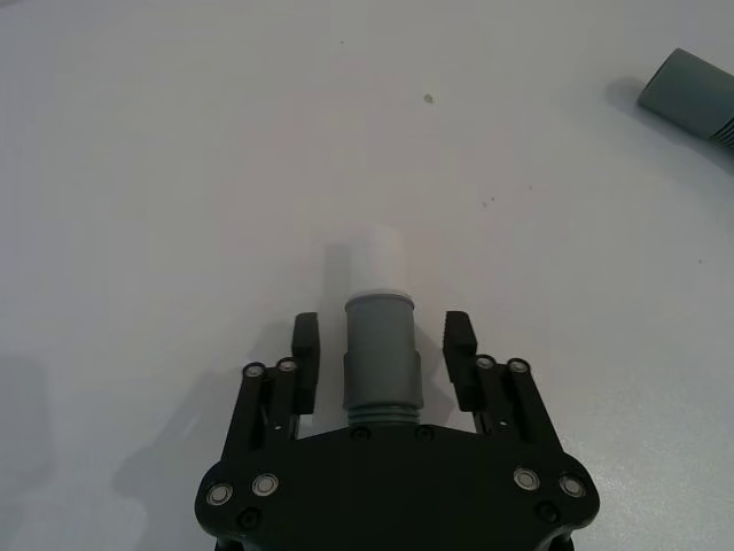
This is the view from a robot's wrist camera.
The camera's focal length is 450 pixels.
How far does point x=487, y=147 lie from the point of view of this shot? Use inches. 9.9 inches
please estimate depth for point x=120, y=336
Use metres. 0.181 metres
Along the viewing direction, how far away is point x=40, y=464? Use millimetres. 159 millimetres
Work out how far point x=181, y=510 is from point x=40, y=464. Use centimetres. 5.2 centimetres
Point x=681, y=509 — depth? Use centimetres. 17.7 centimetres
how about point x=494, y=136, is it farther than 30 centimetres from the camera No
